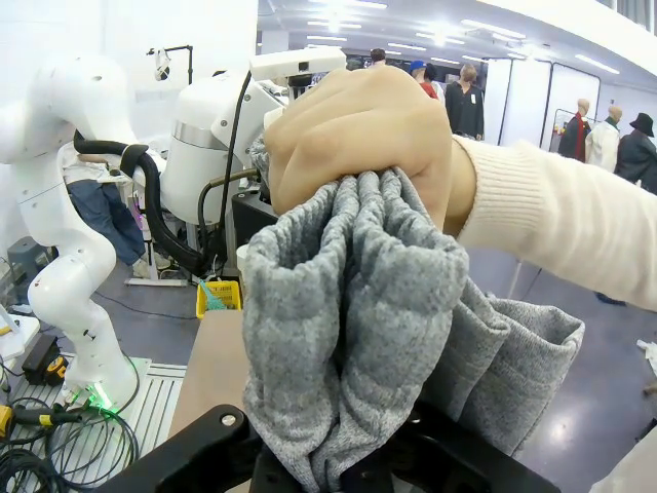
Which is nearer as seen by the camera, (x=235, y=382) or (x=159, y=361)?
(x=235, y=382)

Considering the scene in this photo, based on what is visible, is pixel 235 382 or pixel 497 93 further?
pixel 497 93

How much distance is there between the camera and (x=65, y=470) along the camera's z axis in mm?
566

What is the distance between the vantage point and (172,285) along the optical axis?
2510 mm

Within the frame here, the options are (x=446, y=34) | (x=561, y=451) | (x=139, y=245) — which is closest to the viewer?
(x=561, y=451)

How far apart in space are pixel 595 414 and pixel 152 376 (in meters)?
2.136

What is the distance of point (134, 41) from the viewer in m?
3.050

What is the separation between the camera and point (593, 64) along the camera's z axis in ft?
13.447

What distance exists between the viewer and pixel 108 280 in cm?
248.6

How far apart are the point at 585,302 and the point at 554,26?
10.862ft

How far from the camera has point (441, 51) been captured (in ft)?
18.684

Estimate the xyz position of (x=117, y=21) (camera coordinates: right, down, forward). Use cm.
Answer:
(-222.2, -248.0, 289.8)

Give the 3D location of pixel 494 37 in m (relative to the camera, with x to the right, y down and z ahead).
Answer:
(2.676, -3.537, 4.859)

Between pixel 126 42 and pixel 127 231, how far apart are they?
2274 mm

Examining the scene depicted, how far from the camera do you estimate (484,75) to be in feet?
18.618

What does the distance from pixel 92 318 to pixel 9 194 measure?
2.520 m

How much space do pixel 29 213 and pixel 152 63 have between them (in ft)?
6.858

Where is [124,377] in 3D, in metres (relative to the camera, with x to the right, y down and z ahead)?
(-0.494, 0.292, 0.776)

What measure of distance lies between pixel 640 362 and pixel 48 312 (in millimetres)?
3046

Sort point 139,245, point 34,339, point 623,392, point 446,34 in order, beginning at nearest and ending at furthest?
point 34,339 → point 623,392 → point 139,245 → point 446,34

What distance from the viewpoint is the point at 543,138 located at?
15.257 ft

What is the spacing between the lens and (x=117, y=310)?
7.204 ft

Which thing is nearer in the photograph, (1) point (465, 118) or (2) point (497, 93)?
(1) point (465, 118)
